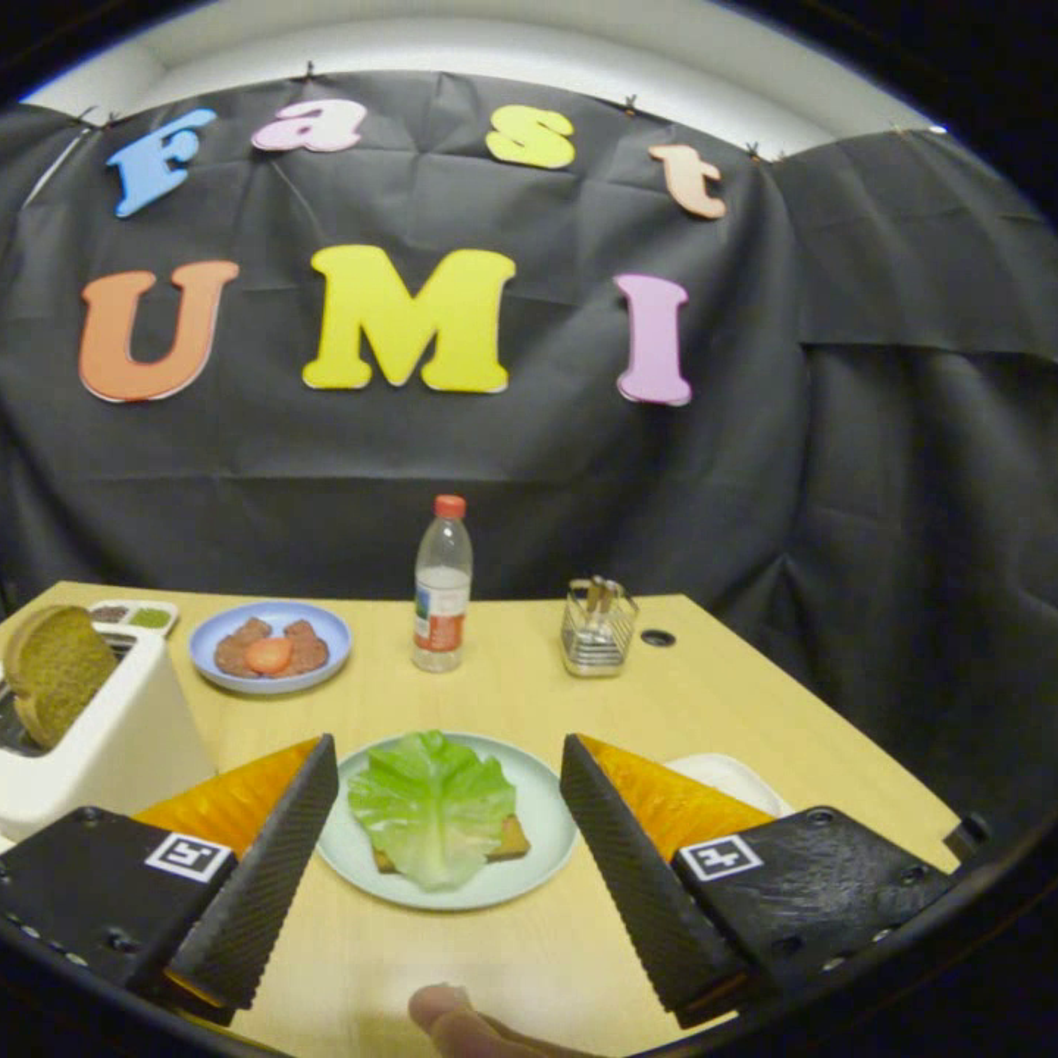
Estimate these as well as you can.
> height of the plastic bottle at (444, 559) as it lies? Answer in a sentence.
The plastic bottle at (444, 559) rises 217 mm from the table.
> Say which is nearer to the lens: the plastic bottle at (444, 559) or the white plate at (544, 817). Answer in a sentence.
Of the plastic bottle at (444, 559) and the white plate at (544, 817), the camera is closer to the white plate.
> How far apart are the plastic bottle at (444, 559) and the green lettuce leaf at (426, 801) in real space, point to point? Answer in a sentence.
Taking depth into account, the plastic bottle at (444, 559) and the green lettuce leaf at (426, 801) are 281 mm apart.
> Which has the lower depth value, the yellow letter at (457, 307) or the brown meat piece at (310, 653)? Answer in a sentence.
Comparing how far the yellow letter at (457, 307) and the brown meat piece at (310, 653) are from the camera, the nearer is the brown meat piece.
